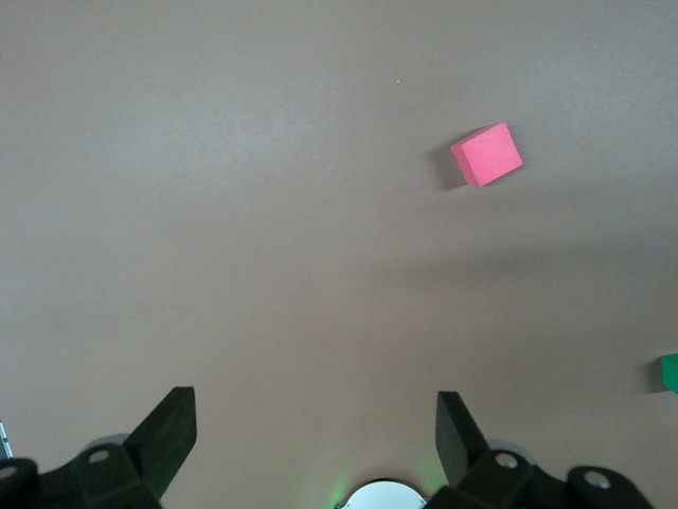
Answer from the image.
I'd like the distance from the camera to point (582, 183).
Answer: 57.1 cm.
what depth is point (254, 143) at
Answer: 57.8 cm.
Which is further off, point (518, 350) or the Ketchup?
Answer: Ketchup not found.
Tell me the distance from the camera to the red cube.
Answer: 51.1 cm.
